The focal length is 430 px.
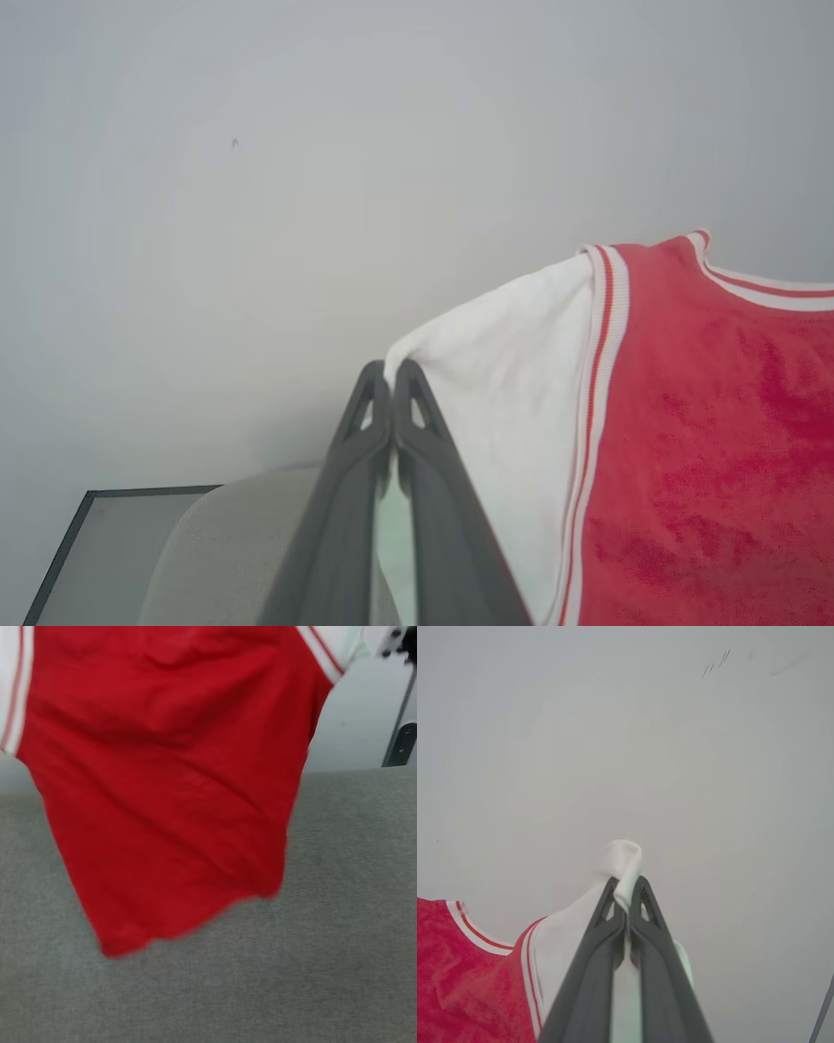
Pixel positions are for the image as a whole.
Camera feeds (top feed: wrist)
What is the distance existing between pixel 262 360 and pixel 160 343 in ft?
0.399

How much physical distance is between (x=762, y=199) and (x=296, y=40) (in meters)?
0.463

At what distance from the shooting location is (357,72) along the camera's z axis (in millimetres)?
336

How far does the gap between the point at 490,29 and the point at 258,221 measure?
0.842ft

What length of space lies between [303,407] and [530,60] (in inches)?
19.15

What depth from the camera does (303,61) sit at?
12.95 inches

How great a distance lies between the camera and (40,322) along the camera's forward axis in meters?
0.460

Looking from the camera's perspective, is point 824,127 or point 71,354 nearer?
point 824,127

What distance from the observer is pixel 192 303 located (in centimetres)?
46.6

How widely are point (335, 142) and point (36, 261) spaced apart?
1.115ft

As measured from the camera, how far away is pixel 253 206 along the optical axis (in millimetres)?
400

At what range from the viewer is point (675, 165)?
405 millimetres

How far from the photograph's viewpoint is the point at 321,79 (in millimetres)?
338

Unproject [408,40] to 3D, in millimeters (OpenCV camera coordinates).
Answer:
(-6, -205, 325)

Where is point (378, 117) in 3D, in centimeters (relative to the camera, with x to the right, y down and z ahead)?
(-3.2, -16.2, 35.8)

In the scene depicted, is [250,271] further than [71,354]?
No

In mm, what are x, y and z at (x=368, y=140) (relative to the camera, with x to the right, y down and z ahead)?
(-41, -148, 370)

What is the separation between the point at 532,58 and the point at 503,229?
150 mm

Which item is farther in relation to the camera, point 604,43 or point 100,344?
point 100,344

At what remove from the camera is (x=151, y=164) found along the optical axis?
1.206 feet

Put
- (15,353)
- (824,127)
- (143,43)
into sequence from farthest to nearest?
(15,353), (824,127), (143,43)

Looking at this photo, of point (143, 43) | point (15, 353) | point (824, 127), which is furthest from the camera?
point (15, 353)

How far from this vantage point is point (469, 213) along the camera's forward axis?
422 mm
